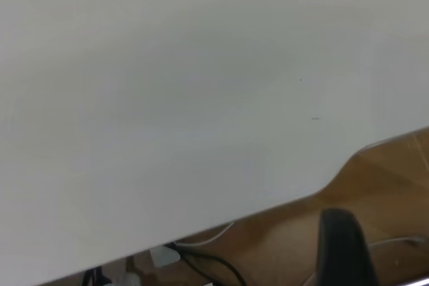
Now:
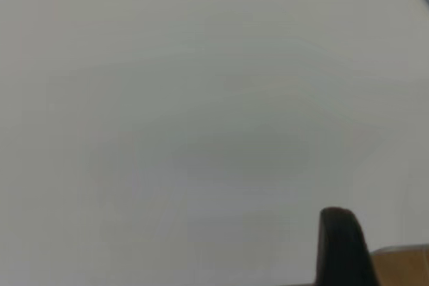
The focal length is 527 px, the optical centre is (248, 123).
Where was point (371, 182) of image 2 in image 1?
[343, 81]
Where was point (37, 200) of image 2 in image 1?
[2, 178]
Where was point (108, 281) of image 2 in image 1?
[99, 241]
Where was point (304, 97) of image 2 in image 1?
[256, 3]
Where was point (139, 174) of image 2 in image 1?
[101, 126]
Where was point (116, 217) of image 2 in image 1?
[90, 176]
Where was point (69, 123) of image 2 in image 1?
[10, 88]
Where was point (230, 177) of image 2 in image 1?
[197, 109]
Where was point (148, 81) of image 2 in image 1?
[82, 22]
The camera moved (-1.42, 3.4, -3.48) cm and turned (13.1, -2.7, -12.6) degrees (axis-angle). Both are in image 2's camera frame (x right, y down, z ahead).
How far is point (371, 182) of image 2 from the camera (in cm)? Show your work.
In image 1: (343, 81)
Lens distortion: small
Corrected for the turn = (343, 81) rotated by (-13.1, 2.7, 12.6) degrees = (364, 227)
Disparity in y = 227 - 182 = 45 px
Pixels from centre = 227 - 123 = 104 px
Depth = (focal length * move down - pixels from centre * move ahead) / disparity = (527 * 3.4 - 104 * (-3.48)) / 45 = (1791.8 - (-361.92)) / 45 = 2153.72 / 45 = 47.9 cm
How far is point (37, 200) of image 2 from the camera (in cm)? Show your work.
In image 1: (2, 178)
Lens distortion: small
Corrected for the turn = (2, 178) rotated by (-13.1, 2.7, 12.6) degrees = (3, 247)
Disparity in y = 247 - 200 = 47 px
Pixels from centre = 247 - 123 = 124 px
Depth = (focal length * move down - pixels from centre * move ahead) / disparity = (527 * 3.4 - 124 * (-3.48)) / 47 = (1791.8 - (-431.52)) / 47 = 2223.32 / 47 = 47.3 cm
